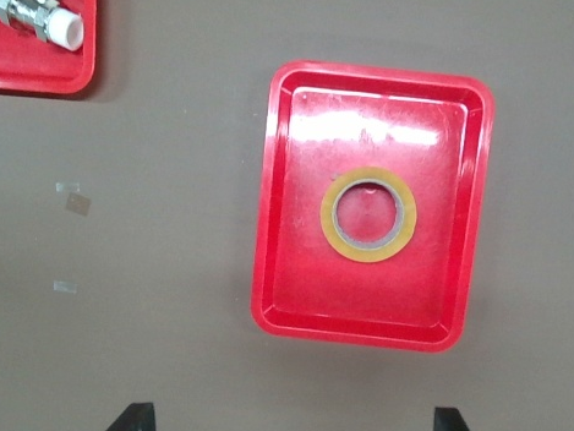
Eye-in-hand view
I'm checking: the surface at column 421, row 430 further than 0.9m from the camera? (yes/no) No.
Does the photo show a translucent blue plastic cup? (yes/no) No.
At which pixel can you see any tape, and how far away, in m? column 369, row 252, 0.554m
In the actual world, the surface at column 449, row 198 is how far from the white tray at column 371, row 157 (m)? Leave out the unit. White tray not found.
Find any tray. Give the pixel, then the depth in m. column 304, row 287, 0.608m
